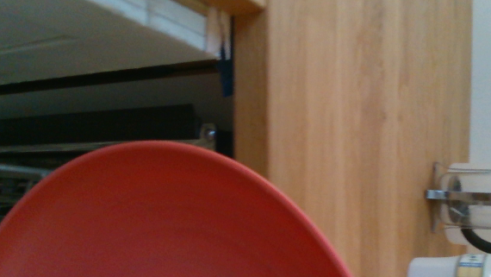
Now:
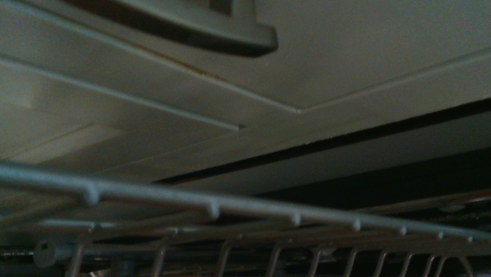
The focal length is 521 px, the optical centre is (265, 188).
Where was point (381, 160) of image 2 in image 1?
[60, 106]
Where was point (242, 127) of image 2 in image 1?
out of view
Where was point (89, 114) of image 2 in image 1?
out of view
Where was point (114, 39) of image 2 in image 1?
out of view
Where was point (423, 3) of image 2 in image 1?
out of view
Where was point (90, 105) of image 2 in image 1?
out of view
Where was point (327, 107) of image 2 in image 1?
out of view
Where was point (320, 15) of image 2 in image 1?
out of view
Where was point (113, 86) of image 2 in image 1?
out of view
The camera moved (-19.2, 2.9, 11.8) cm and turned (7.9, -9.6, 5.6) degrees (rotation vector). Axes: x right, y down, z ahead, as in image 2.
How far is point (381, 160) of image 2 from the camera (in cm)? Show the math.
Match in image 1: (60, 106)
Lens distortion: small
Without the rotation = (60, 106) rotated by (-7.9, 9.6, -5.6) degrees = (154, 196)
Shift in x = 154 − 381 = -227 px
Pixels from centre = 154 − 265 = -111 px
Depth = (focal length × move right − pixels from centre × move ahead) / shift = (521 × (-19.2) − (-111) × 11.8) / (-227) = (-10003.2 − (-1309.8)) / (-227) = -8693.4 / (-227) = 38.3 cm
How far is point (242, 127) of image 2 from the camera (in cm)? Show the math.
Match in image 1: out of view, so can't triangulate
Estimated depth ≈ 33.7 cm
